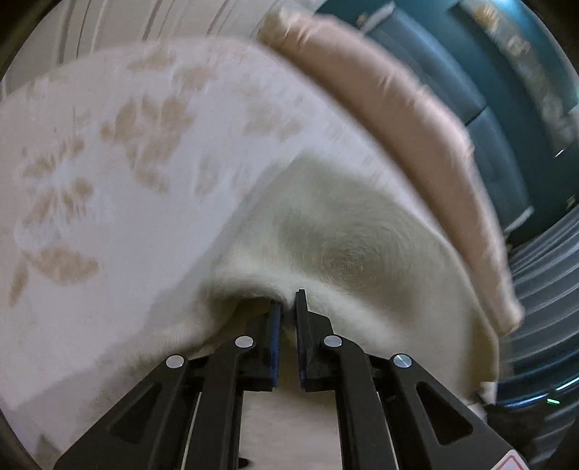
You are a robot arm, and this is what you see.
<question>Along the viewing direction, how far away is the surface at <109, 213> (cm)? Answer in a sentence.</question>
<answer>The estimated depth of the surface at <109, 213> from the camera is 11.8 centimetres.</answer>
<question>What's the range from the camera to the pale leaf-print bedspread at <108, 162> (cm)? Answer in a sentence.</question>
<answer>From the viewpoint of this photo, the pale leaf-print bedspread at <108, 162> is 12.5 centimetres away.</answer>
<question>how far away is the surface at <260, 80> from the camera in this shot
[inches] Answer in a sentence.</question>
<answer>Along the camera's viewing axis, the surface at <260, 80> is 12.1 inches out.</answer>
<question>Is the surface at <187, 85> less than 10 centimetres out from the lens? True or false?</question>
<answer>false</answer>
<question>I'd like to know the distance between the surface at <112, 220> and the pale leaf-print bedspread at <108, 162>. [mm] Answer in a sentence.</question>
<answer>The vector from the surface at <112, 220> to the pale leaf-print bedspread at <108, 162> has a length of 54 millimetres.</answer>
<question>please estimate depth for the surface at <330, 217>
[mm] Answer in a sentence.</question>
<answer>In this image, the depth of the surface at <330, 217> is roughly 171 millimetres.</answer>
